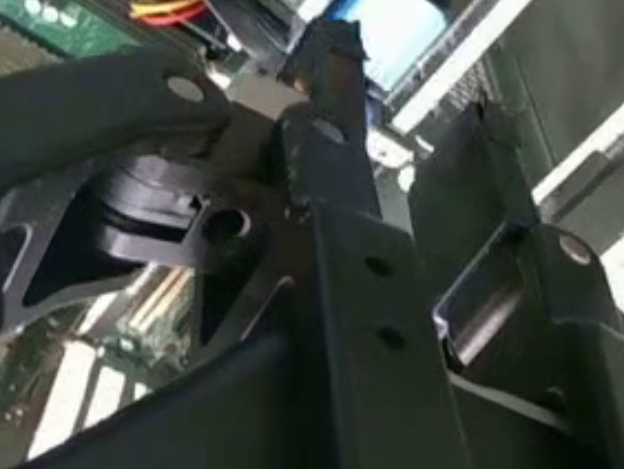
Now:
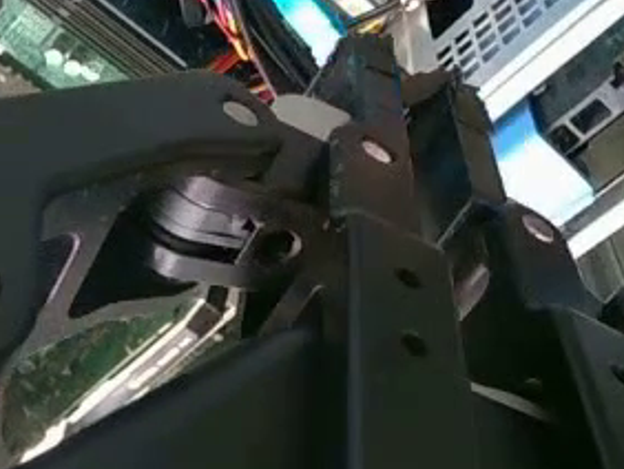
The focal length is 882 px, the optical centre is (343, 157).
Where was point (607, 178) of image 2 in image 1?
[459, 7]
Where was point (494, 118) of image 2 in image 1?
out of view
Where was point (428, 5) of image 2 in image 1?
out of view
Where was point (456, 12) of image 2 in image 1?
out of view
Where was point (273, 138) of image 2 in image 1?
moved
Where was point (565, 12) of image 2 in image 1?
out of view
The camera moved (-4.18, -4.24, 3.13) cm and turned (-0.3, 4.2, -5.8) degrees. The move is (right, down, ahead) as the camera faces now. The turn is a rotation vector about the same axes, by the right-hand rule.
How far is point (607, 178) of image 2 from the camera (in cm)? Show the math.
In image 1: (459, 7)
Lens distortion: small
Without the rotation = (459, 7) rotated by (0.3, -4.2, 5.8) degrees = (409, 13)
Parallax in x = 409 − 607 = -198 px
Pixels from centre = 409 − 343 = 66 px
Depth = (focal length × move right − pixels from centre × move ahead) / parallax = (882 × (-4.18) − 66 × 3.13) / (-198) = (-3686.76 − 206.58) / (-198) = -3893.34 / (-198) = 19.7 cm
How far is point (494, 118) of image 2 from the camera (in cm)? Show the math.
In image 1: out of view, so can't triangulate
Depth by eye ≈ 19.5 cm
